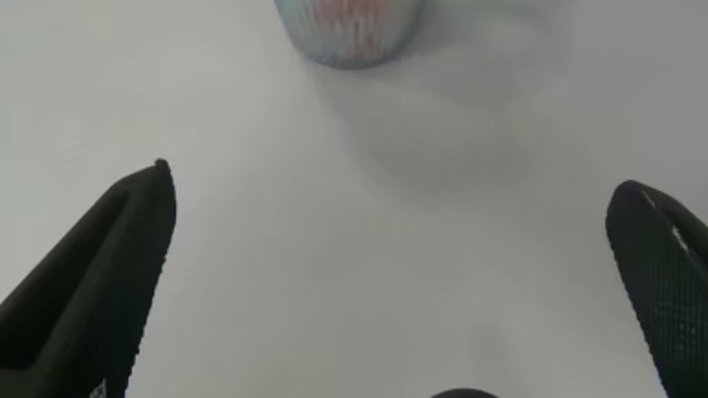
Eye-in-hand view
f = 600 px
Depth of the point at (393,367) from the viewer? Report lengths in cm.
Around 27.0 cm.
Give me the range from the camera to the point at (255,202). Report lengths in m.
It's 0.287 m away.
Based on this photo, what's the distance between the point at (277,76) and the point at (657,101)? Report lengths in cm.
approx 18.8 cm
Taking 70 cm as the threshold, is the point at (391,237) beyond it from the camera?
nope
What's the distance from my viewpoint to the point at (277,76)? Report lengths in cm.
Maybe 30.1 cm.
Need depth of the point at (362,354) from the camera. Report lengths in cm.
Around 27.1 cm.
